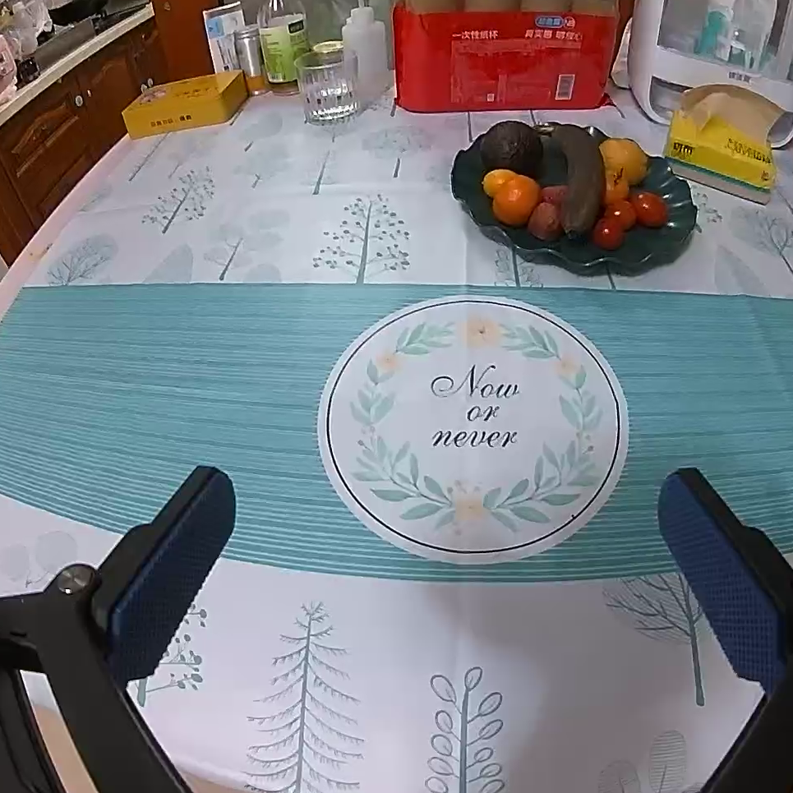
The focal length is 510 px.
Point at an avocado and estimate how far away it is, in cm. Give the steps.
Location: (511, 146)
Edges: (477, 142), (542, 152)
Size in pixels = sqrt((542 - 477)^2 + (152 - 142)^2) = 66 px
True size: about 6.4 cm
Distance from the camera = focal length * true size / size in pixels = 510 * 6.4 / 66 = 49.5 cm
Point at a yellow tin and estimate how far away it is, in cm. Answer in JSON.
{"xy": [186, 104], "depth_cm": 61.5}
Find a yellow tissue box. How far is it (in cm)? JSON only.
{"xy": [725, 146], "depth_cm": 47.4}
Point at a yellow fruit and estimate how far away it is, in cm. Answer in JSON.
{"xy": [624, 157], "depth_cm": 45.8}
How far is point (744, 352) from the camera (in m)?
0.353
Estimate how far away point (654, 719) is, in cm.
19.1
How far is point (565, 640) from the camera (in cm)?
22.8
